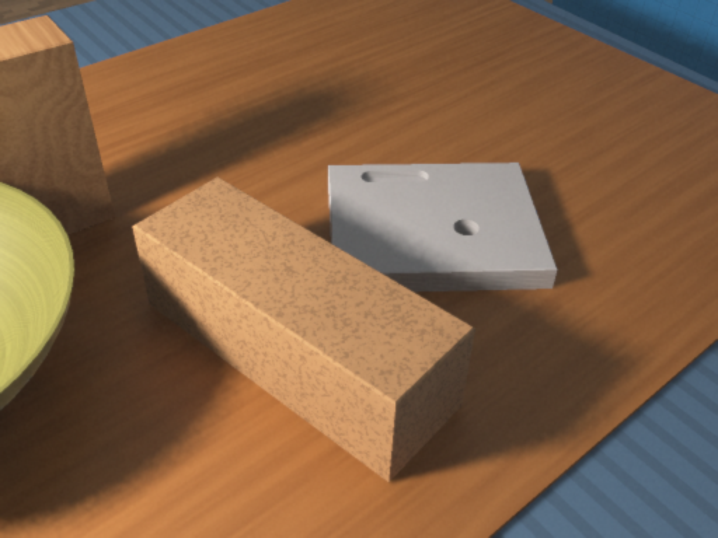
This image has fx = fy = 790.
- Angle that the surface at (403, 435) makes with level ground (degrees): 90
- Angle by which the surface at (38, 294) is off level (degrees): 46
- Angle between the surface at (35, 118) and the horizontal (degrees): 90
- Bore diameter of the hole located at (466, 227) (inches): 0.5
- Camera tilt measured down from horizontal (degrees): 43
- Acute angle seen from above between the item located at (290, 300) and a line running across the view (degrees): 40
